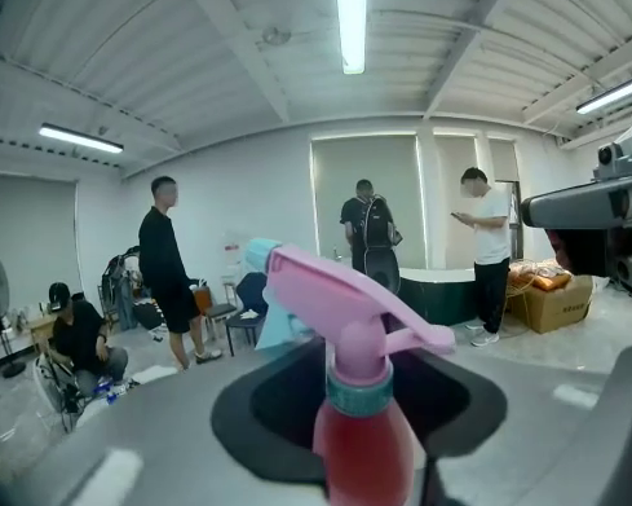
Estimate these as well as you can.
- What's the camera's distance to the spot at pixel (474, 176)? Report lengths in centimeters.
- About 119.3 cm
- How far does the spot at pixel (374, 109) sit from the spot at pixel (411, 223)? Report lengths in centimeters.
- About 161.9 cm
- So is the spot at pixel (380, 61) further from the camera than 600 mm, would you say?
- Yes
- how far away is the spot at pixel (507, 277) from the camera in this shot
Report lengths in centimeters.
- About 119.3 cm
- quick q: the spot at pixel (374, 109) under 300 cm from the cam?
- Yes
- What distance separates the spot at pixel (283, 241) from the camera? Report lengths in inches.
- About 106.3 in
